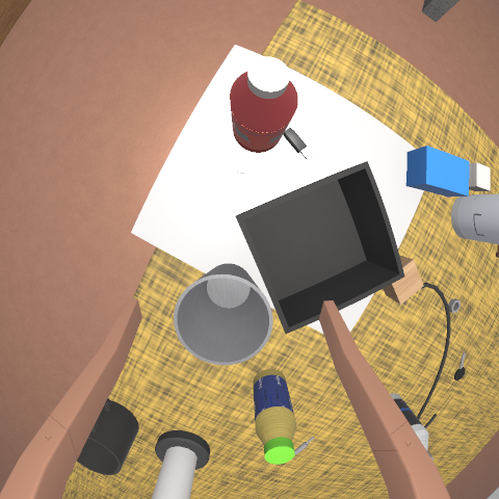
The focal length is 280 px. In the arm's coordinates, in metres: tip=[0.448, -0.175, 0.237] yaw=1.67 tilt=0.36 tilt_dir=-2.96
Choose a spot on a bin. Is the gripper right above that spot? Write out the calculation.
Bin: pixel (322, 245)
Where the gripper would land: (236, 246)
Gap right in the image ≈ 0.103 m
Gap up in the image ≈ 0.003 m
Image right, in the arm's axes = (cos(yaw), sin(yaw)) = (cos(1.67), sin(1.67)) = (-0.099, 0.995)
Image up, in the arm's axes = (-sin(yaw), cos(yaw)) = (-0.995, -0.099)
Move = gap right * image right + gap up * image up = 0.103 * (-0.099, 0.995) + 0.003 * (-0.995, -0.099) = (-0.013, 0.102) m
New position = tip + move = (0.448, -0.175) + (-0.013, 0.102) = (0.435, -0.073) m
Length of the move = sqrt((-0.013)^2 + 0.102^2) = 0.103 m
Lined up (within 0.02 m)? 0.103 >= 0.02, so no
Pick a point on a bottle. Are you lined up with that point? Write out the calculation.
Bottle: pixel (262, 104)
Where the gripper would land: (236, 246)
Gap right in the image ≈ 0.020 m
Gap up in the image ≈ 0.124 m
Image right, in the arm's axes = (cos(yaw), sin(yaw)) = (cos(1.67), sin(1.67)) = (-0.099, 0.995)
Image up, in the arm's axes = (-sin(yaw), cos(yaw)) = (-0.995, -0.099)
Move = gap right * image right + gap up * image up = 0.020 * (-0.099, 0.995) + 0.124 * (-0.995, -0.099) = (-0.125, 0.008) m
New position = tip + move = (0.448, -0.175) + (-0.125, 0.008) = (0.323, -0.167) m
Length of the move = sqrt((-0.125)^2 + 0.008^2) = 0.125 m
Lined up (within 0.02 m)? 0.125 >= 0.02, so no
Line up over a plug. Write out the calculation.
Plug: pixel (296, 142)
Where the gripper would land: (236, 246)
Gap right in the image ≈ 0.068 m
Gap up in the image ≈ 0.122 m
Image right, in the arm's axes = (cos(yaw), sin(yaw)) = (cos(1.67), sin(1.67)) = (-0.099, 0.995)
Image up, in the arm's axes = (-sin(yaw), cos(yaw)) = (-0.995, -0.099)
Move = gap right * image right + gap up * image up = 0.068 * (-0.099, 0.995) + 0.122 * (-0.995, -0.099) = (-0.128, 0.056) m
New position = tip + move = (0.448, -0.175) + (-0.128, 0.056) = (0.320, -0.119) m
Length of the move = sqrt((-0.128)^2 + 0.056^2) = 0.140 m
Lined up before moving (within 0.02 m)? 0.140 >= 0.02, so no
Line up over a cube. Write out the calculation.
Cube: pixel (405, 284)
Where the gripper would land: (236, 246)
Gap right in the image ≈ 0.204 m
Gap up in the image ≈ -0.037 m
Image right, in the arm's axes = (cos(yaw), sin(yaw)) = (cos(1.67), sin(1.67)) = (-0.099, 0.995)
Image up, in the arm's axes = (-sin(yaw), cos(yaw)) = (-0.995, -0.099)
Move = gap right * image right + gap up * image up = 0.204 * (-0.099, 0.995) + (-0.037) * (-0.995, -0.099) = (0.017, 0.207) m
New position = tip + move = (0.448, -0.175) + (0.017, 0.207) = (0.465, 0.032) m
Length of the move = sqrt(0.017^2 + 0.207^2) = 0.208 m
Lined up before moving (within 0.02 m)? 0.208 >= 0.02, so no
